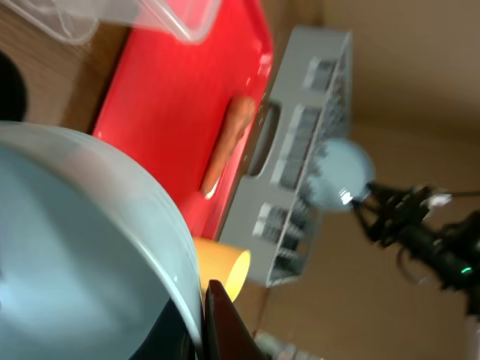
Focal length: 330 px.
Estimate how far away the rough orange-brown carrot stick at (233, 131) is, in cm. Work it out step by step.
Physical span ≈ 13.5 cm
Opposite edges: (212, 190), (246, 97)
Span in pixels = √((246 − 212)² + (190 − 97)²) = 99 px
Distance = focal length × physical span / span in pixels = 330 × 13.5 / 99 = 45.0 cm
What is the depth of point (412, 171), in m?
1.010
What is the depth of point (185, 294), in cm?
6.9
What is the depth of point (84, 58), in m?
0.239
